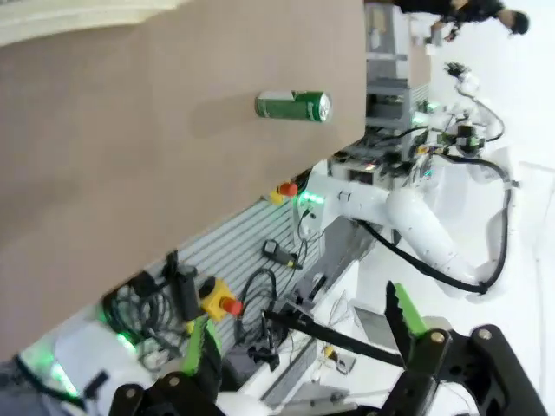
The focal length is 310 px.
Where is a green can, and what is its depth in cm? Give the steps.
Location: (309, 106)
Edge pixels: (292, 119), (294, 91)
Size in the image = sqrt((294 - 292)^2 + (119 - 91)^2) = 28 px
True size: about 4.8 cm
Depth = focal length * true size / size in the image = 310 * 4.8 / 28 = 53.1 cm
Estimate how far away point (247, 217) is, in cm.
83.8
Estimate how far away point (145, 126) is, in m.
0.375
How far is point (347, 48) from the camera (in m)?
0.792
